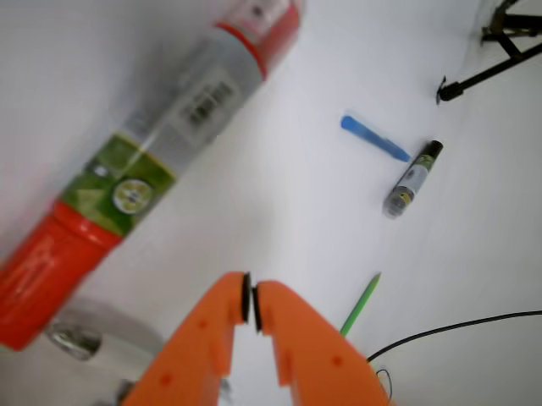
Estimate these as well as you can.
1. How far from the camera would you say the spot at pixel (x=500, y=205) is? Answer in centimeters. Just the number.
48.7
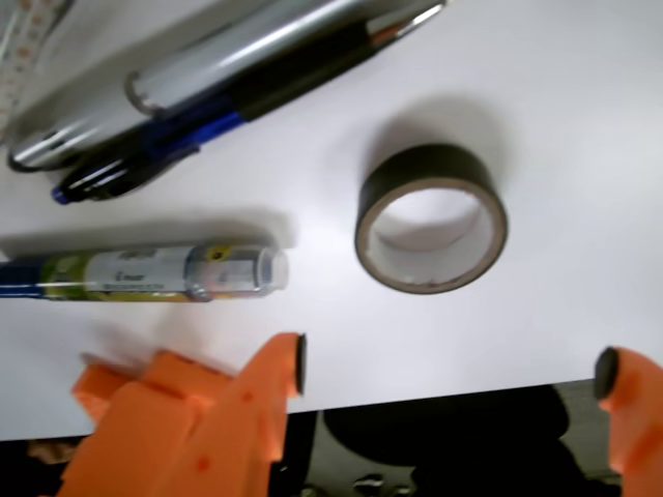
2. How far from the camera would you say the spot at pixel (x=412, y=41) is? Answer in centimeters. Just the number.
9.3
